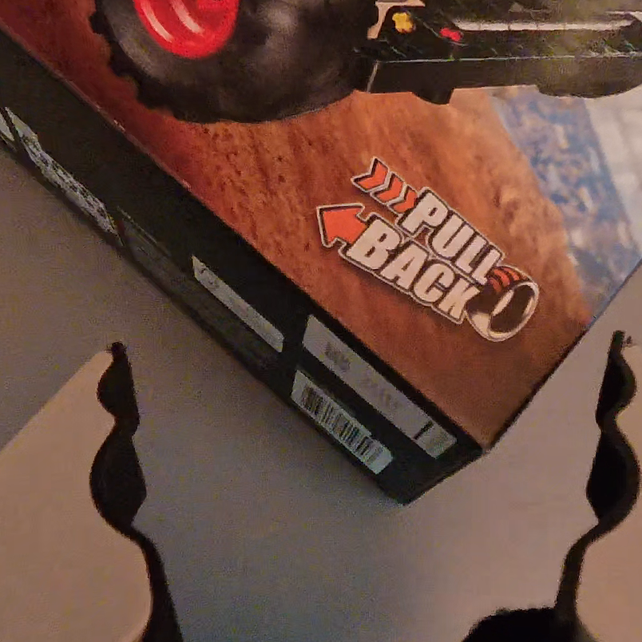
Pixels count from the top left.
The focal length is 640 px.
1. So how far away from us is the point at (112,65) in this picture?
14.2 centimetres.
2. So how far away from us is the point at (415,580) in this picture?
17.1 centimetres.
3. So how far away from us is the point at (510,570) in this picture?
17.4 centimetres.
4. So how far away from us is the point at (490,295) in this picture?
12.9 centimetres.
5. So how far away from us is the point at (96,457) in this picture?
9.5 centimetres.
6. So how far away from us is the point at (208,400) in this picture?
18.8 centimetres.
